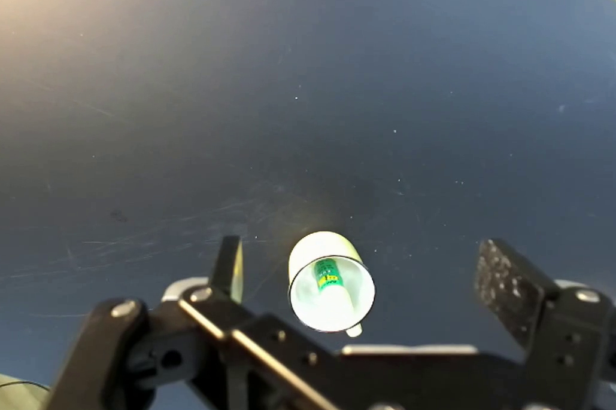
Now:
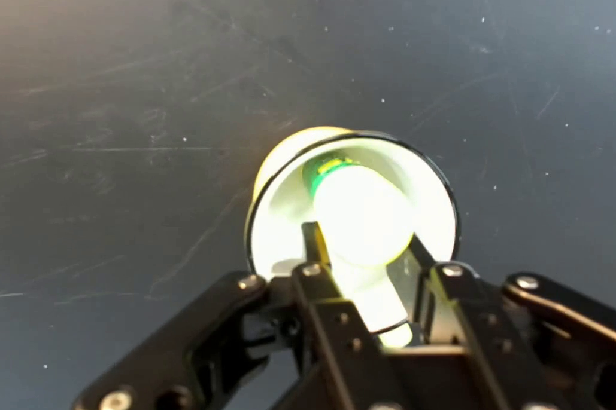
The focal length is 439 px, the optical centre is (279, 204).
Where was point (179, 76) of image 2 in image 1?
[254, 210]
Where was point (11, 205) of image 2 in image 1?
[173, 268]
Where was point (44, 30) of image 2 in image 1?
[193, 193]
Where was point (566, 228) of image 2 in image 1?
[449, 275]
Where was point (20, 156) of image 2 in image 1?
[179, 246]
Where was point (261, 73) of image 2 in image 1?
[292, 207]
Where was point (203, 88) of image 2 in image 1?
[265, 214]
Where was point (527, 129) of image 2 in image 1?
[425, 228]
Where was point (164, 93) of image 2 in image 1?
[246, 217]
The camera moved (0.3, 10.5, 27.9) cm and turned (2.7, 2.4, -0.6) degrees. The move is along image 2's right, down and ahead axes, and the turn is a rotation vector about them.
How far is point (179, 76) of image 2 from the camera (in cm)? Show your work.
Match in image 1: (254, 210)
Lens distortion: small
With the camera's turn undone = (254, 210) rotated by (-2.7, -2.4, 0.6) degrees = (235, 230)
Shift in y = 230 - 76 = 154 px
Pixels from centre = 230 - 204 = 26 px
Depth = (focal length * move down - pixels from centre * move ahead) / shift = (439 * 10.5 - 26 * 27.9) / 154 = (4609.5 - 725.4) / 154 = 3884.1 / 154 = 25.2 cm
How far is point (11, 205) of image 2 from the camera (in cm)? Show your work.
Match in image 1: (173, 268)
Lens distortion: small
With the camera's turn undone = (173, 268) rotated by (-2.7, -2.4, 0.6) degrees = (152, 289)
Shift in x = 152 - 11 = 141 px
Pixels from centre = 152 - 279 = -127 px
Depth = (focal length * move right - pixels from centre * move ahead) / shift = (439 * 0.3 - (-127) * 27.9) / 141 = (131.7 - (-3543.3)) / 141 = 3675 / 141 = 26.1 cm
